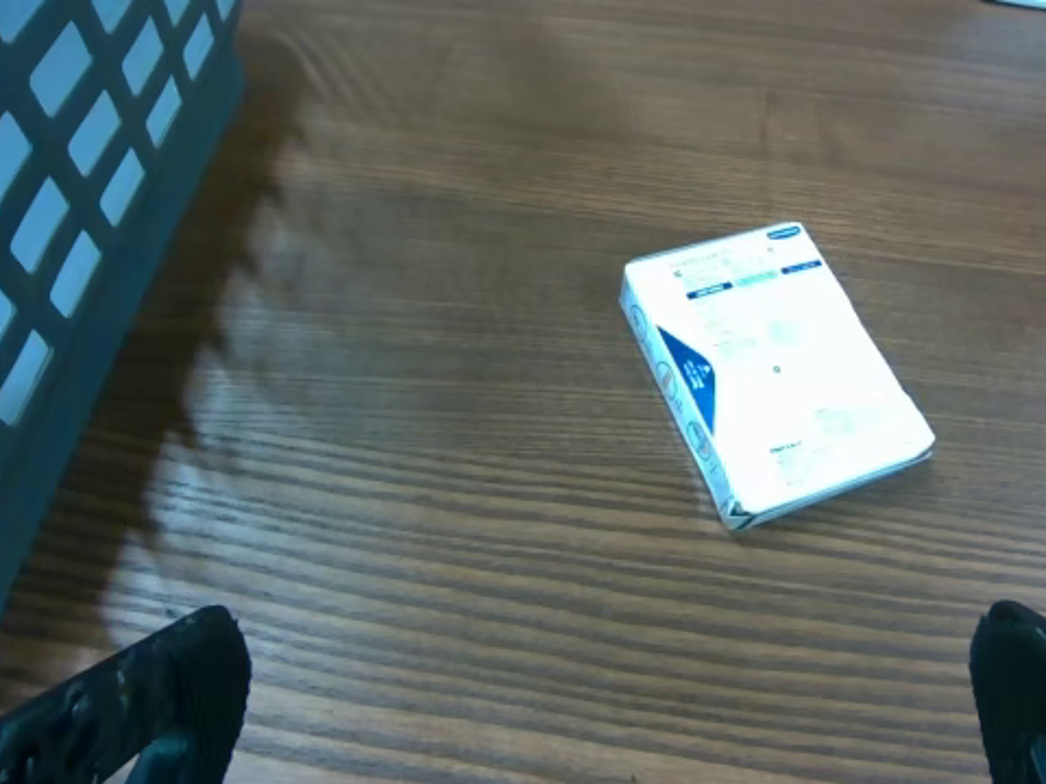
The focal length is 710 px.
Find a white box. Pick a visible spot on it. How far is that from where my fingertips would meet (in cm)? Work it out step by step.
Where the fingertips would meet: pixel (608, 644), depth ≈ 9.5 cm
White box: pixel (798, 417), depth ≈ 24.9 cm
Ahead = object depth - fingertip depth = 24.9 - 9.5 = 15.4 cm
Right of the fingertips ≈ 6.5 cm
Down from the fingertips ≈ -2.6 cm
Distance = sqrt(ahead^2 + right^2 + down^2) = sqrt(15.4^2 + 6.5^2 + (-2.6)^2) = 16.9 cm
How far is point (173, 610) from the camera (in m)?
0.222
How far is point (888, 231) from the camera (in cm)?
32.9
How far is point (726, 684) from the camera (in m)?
0.228
